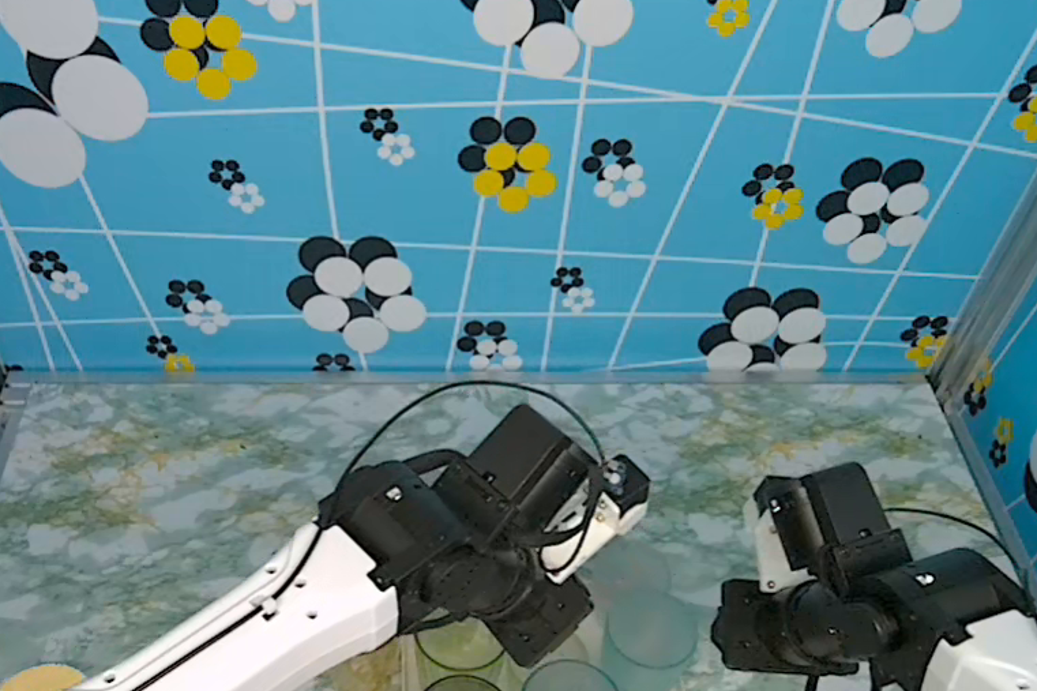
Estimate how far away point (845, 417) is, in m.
1.188
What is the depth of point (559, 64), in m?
0.969
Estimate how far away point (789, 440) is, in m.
1.165
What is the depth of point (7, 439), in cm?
119.1
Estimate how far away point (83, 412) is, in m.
1.200
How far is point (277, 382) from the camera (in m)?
1.230
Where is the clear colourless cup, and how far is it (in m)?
(627, 567), 0.977 m
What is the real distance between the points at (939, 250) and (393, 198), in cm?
61.4
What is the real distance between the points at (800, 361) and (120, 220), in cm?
82.8
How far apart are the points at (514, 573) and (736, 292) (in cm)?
69.7
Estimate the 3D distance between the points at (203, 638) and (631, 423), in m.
0.801
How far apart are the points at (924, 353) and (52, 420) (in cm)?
106.3
